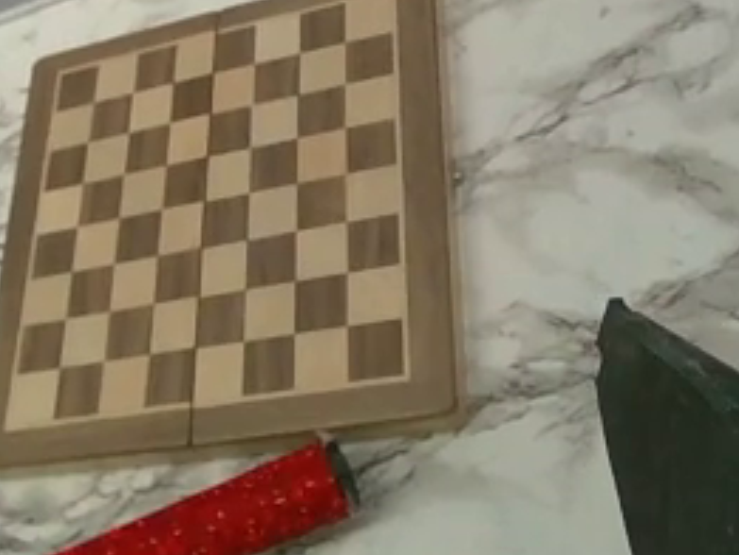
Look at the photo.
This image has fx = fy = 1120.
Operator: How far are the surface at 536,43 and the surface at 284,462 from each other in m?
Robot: 0.28 m
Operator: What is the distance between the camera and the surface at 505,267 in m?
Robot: 0.60 m
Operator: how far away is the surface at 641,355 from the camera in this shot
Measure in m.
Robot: 0.13 m
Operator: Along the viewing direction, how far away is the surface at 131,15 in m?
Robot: 0.78 m
